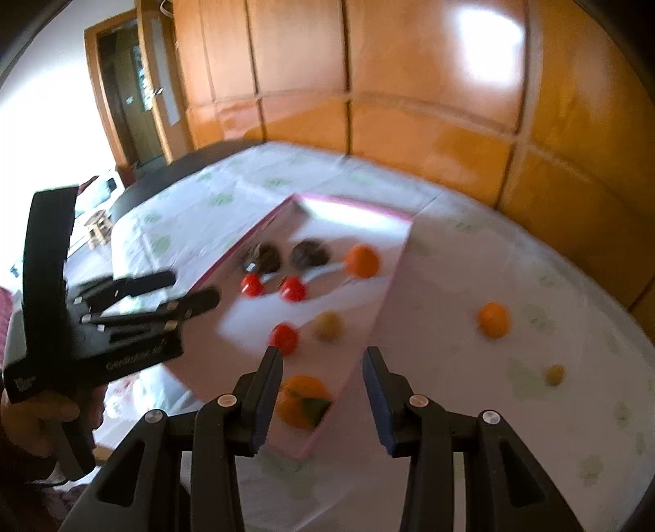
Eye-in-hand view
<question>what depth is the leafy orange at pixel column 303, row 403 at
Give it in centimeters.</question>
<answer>16.0 centimeters</answer>
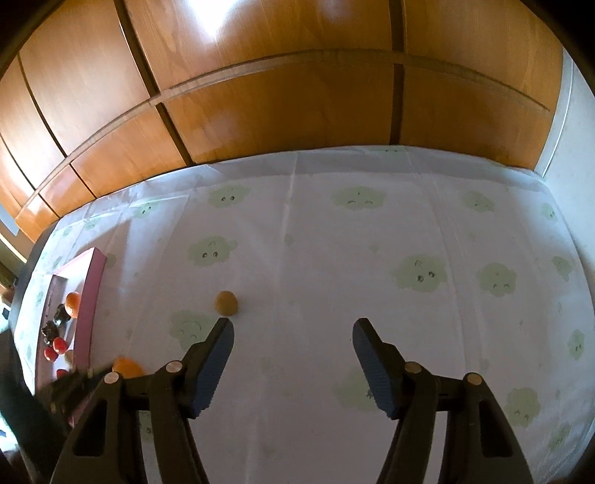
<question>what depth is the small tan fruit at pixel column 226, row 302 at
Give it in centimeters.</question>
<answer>20.1 centimeters</answer>
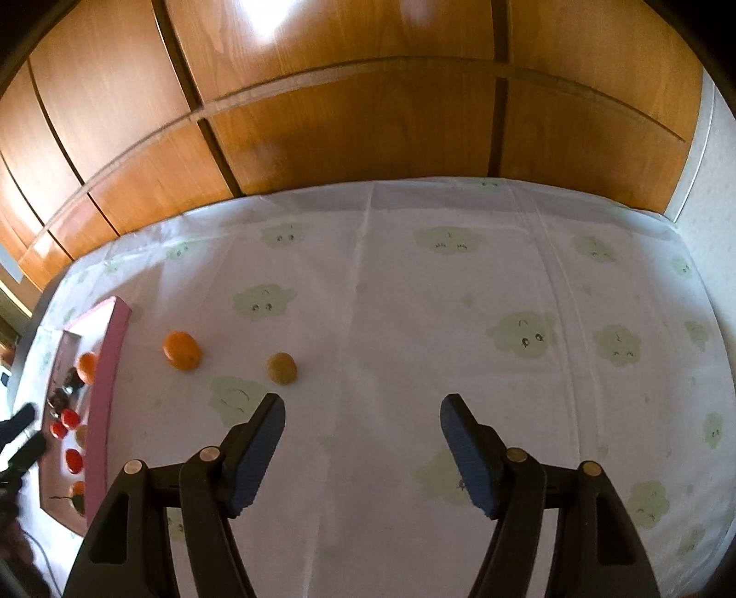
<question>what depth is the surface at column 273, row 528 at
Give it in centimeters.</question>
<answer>14.8 centimeters</answer>
